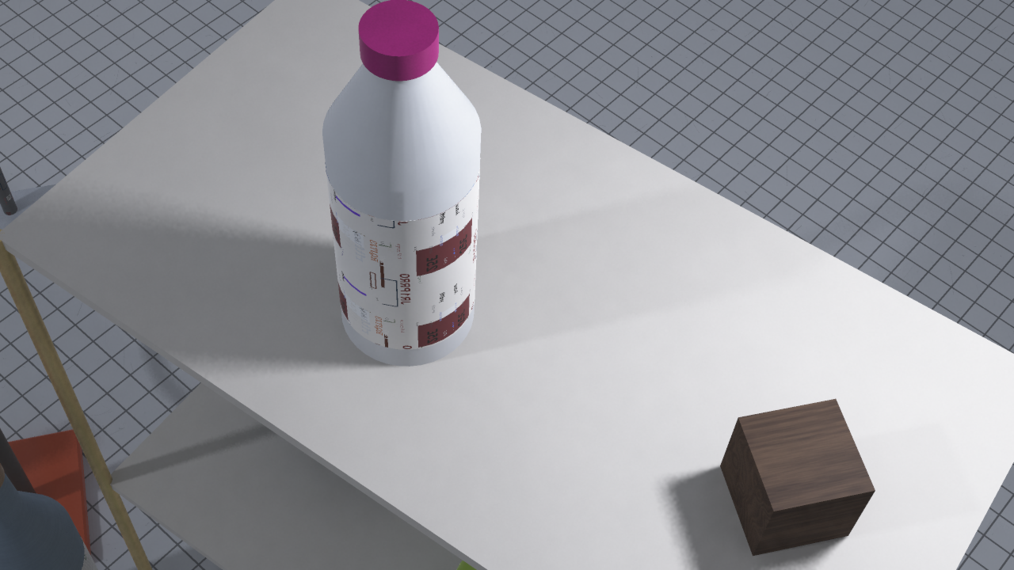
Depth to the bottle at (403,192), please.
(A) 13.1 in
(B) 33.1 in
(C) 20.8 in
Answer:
C
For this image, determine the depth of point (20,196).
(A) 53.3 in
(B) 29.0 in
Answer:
A
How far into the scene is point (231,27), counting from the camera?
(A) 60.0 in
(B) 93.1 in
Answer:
A
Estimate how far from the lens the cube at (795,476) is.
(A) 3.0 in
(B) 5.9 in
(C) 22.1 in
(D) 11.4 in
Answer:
C
